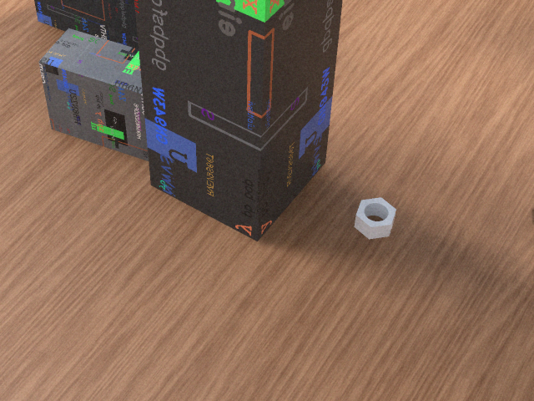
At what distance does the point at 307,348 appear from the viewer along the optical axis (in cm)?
47.2

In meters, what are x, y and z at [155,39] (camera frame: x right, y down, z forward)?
(-0.052, -0.075, 0.455)

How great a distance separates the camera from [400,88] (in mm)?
598

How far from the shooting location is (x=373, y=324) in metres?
0.48

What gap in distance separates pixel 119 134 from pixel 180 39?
0.11 meters

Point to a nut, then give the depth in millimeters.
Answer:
(378, 210), 526 millimeters

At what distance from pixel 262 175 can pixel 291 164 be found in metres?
0.03

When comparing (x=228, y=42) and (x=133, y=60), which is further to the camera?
(x=133, y=60)

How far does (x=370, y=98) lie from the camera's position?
0.59 metres

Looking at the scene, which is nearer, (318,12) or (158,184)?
(318,12)

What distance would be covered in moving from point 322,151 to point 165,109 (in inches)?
3.94

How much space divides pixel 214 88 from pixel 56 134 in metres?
0.15

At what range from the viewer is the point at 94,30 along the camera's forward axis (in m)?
0.61

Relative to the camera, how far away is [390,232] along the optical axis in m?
0.52

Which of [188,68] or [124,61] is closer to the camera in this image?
[188,68]

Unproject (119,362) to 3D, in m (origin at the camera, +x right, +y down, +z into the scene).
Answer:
(-0.070, 0.077, 0.464)

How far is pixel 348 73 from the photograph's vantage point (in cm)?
60.7

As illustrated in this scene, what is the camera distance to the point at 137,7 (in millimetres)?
447
